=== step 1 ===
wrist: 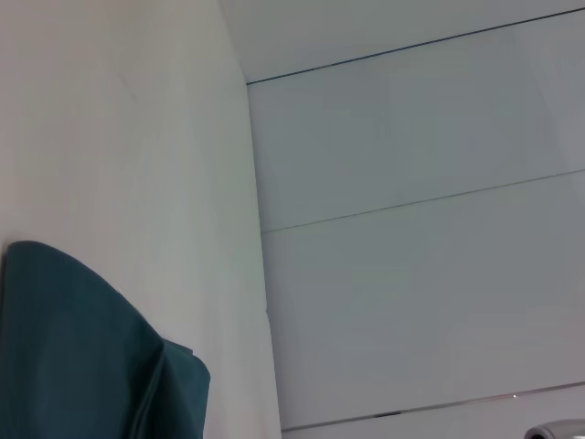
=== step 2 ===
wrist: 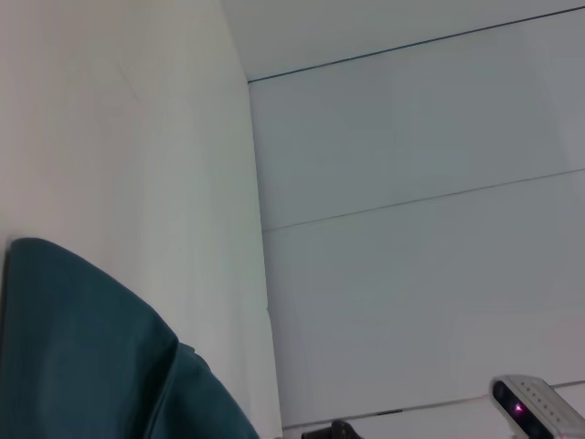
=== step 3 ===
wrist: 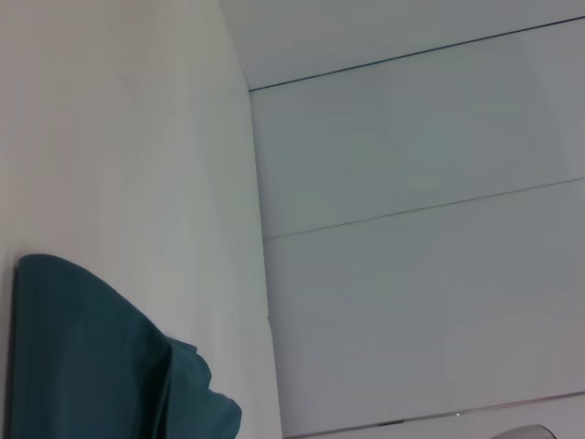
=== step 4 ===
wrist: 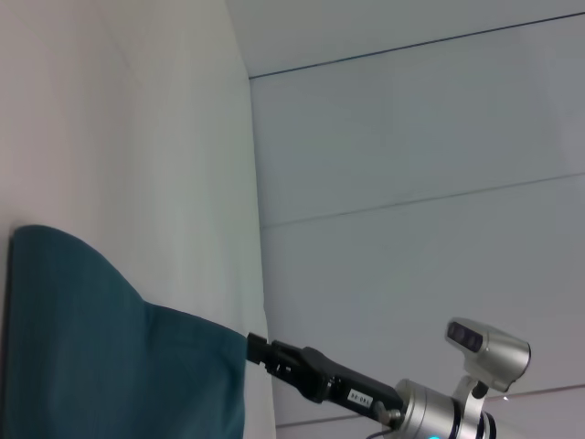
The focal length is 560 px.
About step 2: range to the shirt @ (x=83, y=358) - 0.311 m.
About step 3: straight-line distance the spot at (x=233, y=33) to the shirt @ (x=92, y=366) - 0.966 m.
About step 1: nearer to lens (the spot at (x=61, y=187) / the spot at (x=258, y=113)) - The spot at (x=61, y=187).
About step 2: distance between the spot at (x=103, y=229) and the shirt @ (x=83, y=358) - 0.112 m.
